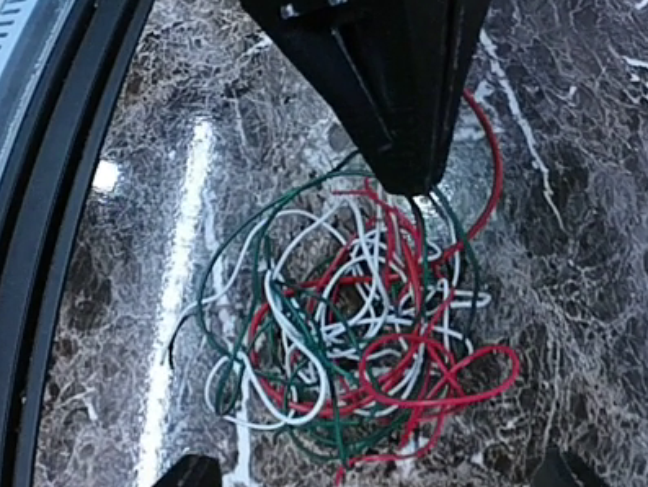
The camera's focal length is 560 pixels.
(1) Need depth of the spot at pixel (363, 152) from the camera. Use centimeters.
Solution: ~16 centimeters
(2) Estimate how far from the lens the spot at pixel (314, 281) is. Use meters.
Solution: ~0.25 meters
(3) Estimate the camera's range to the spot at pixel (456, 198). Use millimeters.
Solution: ~268 millimeters
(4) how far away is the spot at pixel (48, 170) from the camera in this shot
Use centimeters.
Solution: ~28 centimeters
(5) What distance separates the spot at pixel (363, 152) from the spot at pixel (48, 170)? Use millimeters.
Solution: ~199 millimeters
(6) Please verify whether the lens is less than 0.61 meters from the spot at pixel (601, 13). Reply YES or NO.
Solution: YES
